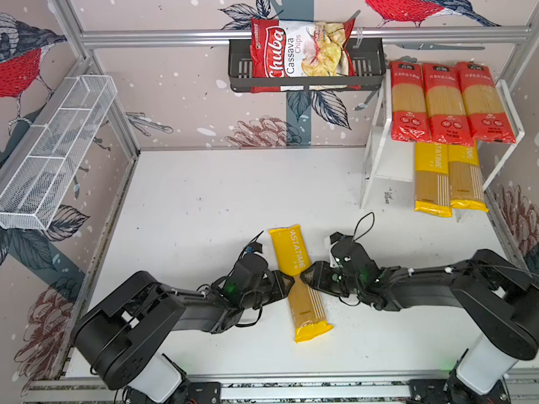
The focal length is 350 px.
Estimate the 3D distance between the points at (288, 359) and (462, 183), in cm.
60.6
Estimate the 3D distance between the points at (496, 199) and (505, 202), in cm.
4.6
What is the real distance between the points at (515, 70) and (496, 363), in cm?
82.8
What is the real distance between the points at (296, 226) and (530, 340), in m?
0.64
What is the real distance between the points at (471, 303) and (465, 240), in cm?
59.6
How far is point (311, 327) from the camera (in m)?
0.82
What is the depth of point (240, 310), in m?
0.71
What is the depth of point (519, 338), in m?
0.45
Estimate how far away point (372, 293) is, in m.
0.69
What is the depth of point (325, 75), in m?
0.90
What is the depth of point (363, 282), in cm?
72.1
